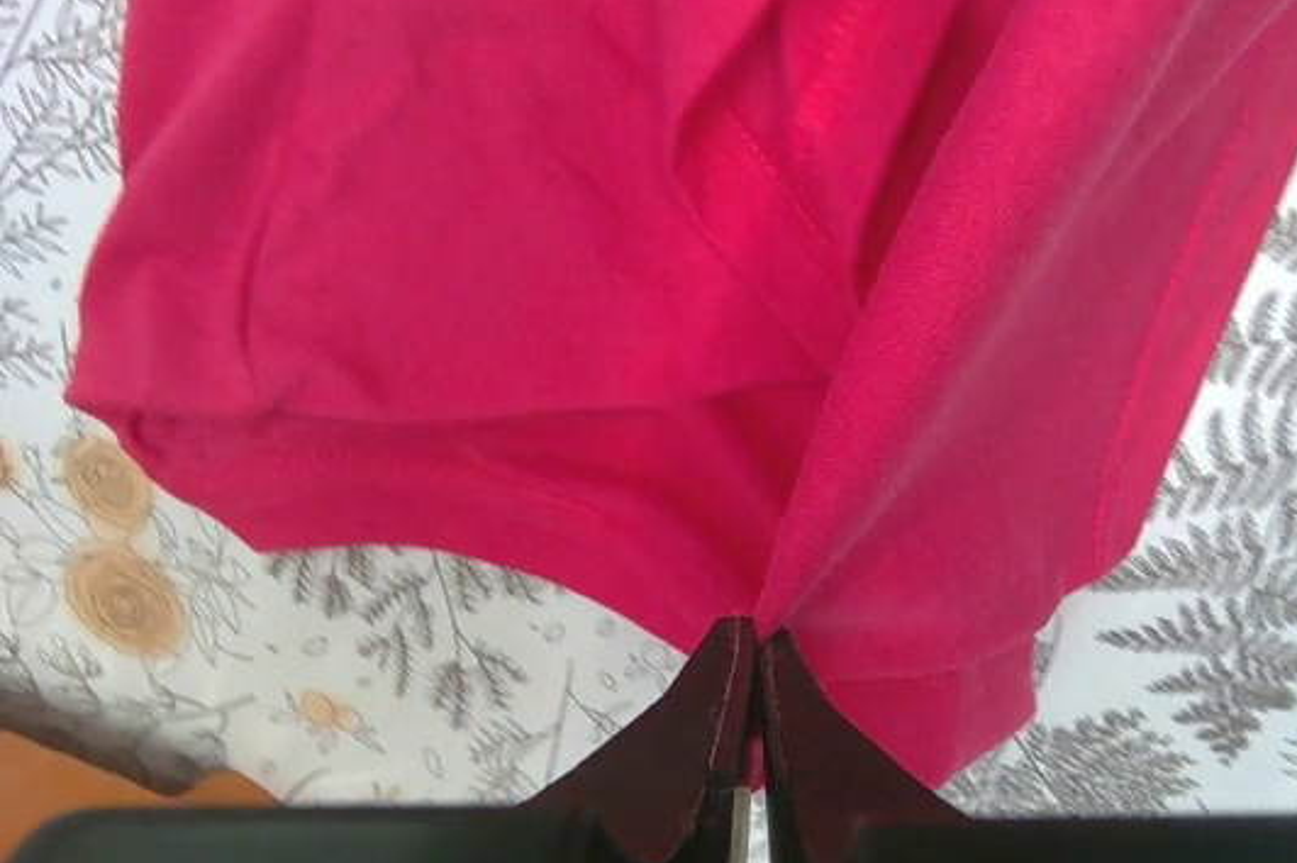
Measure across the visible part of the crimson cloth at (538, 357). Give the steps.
Actual size: about 25.9 cm
Opposite edges: (79, 357), (1208, 357)
Size in pixels = 1208 - 79 = 1129 px
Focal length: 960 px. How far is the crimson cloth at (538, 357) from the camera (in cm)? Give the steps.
Distance from the camera = focal length * actual size / size in pixels = 960 * 25.9 / 1129 = 22.0 cm
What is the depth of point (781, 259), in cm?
19.8
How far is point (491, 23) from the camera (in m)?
0.193
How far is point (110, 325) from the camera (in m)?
0.222
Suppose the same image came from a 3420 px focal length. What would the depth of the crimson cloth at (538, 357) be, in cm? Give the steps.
Distance from the camera = focal length * actual size / size in pixels = 3420 * 25.9 / 1129 = 78.5 cm
